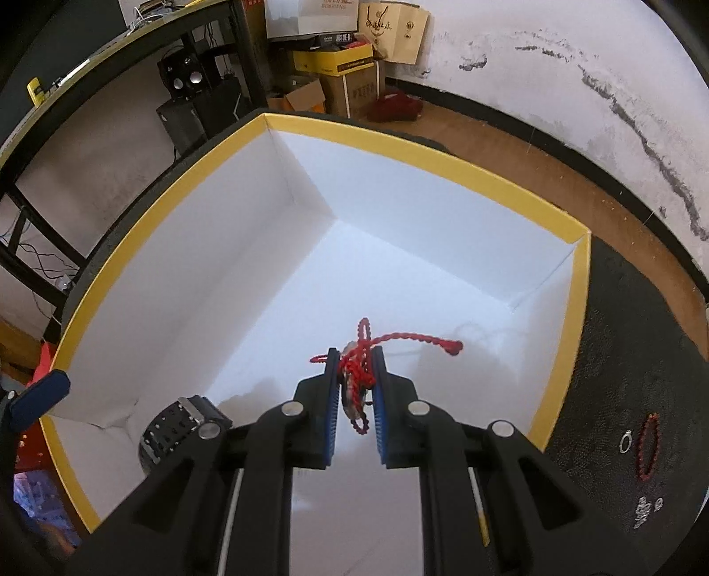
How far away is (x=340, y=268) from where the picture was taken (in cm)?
22.2

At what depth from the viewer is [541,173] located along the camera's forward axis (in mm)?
914

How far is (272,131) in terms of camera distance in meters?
0.182

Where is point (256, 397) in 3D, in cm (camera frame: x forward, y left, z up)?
(18.0, 7.3, -7.9)

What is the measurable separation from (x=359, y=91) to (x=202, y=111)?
27.83 inches

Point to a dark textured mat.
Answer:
(629, 346)

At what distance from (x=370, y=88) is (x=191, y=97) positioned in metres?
0.813

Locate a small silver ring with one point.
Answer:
(625,441)

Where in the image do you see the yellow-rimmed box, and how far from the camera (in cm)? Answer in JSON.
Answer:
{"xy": [442, 171], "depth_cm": 13.5}

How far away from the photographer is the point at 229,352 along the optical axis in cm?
19.6

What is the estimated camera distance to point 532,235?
12.7cm

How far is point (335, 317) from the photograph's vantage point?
0.204 m

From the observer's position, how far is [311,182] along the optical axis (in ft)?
0.713

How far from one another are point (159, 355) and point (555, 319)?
28.8 cm

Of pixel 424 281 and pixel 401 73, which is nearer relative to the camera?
pixel 424 281

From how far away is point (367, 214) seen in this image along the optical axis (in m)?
0.212

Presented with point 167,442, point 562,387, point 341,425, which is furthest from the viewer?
point 341,425

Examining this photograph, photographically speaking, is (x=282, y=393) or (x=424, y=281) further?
(x=424, y=281)

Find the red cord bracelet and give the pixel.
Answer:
(361, 363)

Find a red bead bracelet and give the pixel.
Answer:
(647, 447)

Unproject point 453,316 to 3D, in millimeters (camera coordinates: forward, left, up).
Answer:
(196, -74, -20)

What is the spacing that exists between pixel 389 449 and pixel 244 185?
20.8cm
